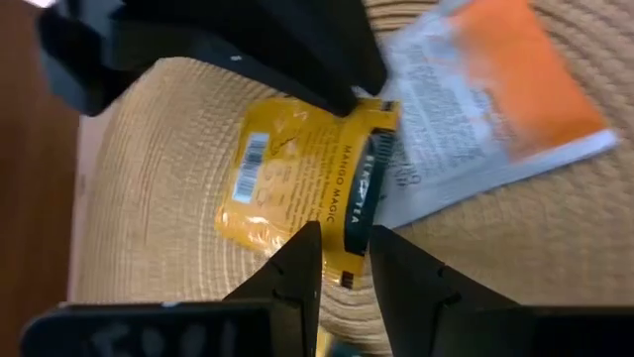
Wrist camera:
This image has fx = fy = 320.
(1) If I want a cropped picture showing the white-and-orange sachet located at (495, 110) without the yellow tea sachet located at (288, 178), should I cut from the right or left side?
Solution: left
(2) Dragging a cursor across the photo from the right edge to the left edge, which would it pass first, the white-and-orange sachet located at (495, 110) or the yellow tea sachet located at (288, 178)?
Solution: the white-and-orange sachet
